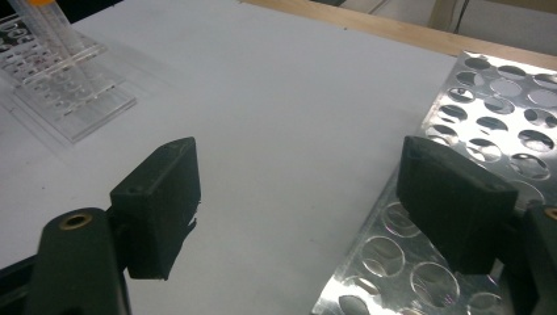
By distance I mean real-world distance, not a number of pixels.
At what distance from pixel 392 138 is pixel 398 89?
7.8 centimetres

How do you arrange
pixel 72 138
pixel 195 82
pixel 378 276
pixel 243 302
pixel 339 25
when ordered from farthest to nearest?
pixel 339 25 → pixel 195 82 → pixel 72 138 → pixel 243 302 → pixel 378 276

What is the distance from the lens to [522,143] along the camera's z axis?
16.9 cm

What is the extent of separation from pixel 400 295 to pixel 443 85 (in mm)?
158

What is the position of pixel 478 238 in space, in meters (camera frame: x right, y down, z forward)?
(0.051, 0.020, 0.071)

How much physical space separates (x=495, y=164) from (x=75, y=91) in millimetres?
374

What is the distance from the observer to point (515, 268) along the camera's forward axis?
64mm

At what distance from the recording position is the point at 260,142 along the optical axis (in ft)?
0.92

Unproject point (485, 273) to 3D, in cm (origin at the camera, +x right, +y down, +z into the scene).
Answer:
(5.4, 3.1, 7.4)

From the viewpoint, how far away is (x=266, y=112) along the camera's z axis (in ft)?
1.01

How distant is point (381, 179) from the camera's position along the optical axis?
0.24 m

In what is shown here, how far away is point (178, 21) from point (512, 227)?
50.6 centimetres

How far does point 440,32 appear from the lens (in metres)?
0.43

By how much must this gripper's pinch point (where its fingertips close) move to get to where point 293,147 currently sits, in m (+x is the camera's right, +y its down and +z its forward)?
(0.006, -0.016, 0.162)

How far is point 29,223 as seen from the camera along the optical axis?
0.24 meters

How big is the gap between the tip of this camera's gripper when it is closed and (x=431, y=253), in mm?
76

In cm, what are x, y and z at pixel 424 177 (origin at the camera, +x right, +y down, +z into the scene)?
(4.4, 0.6, 8.5)

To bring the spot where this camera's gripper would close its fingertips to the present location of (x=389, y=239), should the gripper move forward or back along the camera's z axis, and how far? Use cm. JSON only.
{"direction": "forward", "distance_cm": 2.5}

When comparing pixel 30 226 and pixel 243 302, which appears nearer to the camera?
pixel 243 302

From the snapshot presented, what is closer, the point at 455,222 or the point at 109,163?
the point at 455,222

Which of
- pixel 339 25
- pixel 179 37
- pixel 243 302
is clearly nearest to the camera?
pixel 243 302

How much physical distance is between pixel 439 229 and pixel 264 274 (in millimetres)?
145

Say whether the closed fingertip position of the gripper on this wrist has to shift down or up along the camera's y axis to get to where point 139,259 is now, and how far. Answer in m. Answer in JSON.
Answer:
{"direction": "down", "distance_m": 0.019}

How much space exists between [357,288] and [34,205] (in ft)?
0.92

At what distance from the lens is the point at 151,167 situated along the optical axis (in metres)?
0.08

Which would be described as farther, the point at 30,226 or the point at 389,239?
the point at 30,226

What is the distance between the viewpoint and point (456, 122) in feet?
0.60
